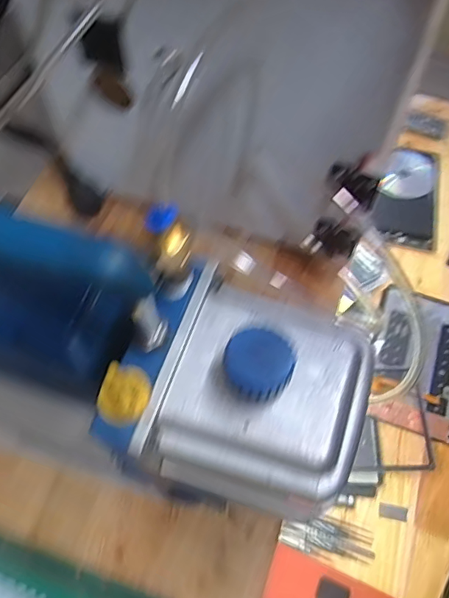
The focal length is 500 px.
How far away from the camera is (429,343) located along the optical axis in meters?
0.73

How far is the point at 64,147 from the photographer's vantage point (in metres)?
0.46

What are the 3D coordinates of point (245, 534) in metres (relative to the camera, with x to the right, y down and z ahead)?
(0.015, 0.174, 0.361)

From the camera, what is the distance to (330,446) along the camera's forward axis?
0.25 m

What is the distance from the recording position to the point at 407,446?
65.4cm

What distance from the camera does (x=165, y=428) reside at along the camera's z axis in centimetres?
26.0

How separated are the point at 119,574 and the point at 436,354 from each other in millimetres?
548

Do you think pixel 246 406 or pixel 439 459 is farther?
pixel 439 459

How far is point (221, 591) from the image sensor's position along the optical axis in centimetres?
34.0

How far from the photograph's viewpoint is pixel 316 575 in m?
0.58

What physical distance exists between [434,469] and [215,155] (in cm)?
48.5

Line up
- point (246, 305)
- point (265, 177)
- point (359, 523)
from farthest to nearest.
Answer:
point (359, 523)
point (265, 177)
point (246, 305)

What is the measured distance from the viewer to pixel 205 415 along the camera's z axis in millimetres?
258

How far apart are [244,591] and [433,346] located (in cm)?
49.9

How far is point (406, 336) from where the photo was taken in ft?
2.41

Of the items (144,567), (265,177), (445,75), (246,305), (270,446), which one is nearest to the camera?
(270,446)

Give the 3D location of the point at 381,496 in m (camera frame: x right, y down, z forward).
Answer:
(0.201, 0.252, 0.623)

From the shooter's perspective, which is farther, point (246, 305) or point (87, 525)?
point (87, 525)

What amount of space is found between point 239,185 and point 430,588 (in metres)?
0.52

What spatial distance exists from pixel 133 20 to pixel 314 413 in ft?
0.92

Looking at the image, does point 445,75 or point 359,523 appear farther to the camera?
point 445,75

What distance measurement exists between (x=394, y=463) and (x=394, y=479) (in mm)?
20

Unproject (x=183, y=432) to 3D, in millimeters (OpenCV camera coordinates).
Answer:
(-21, 70, 258)
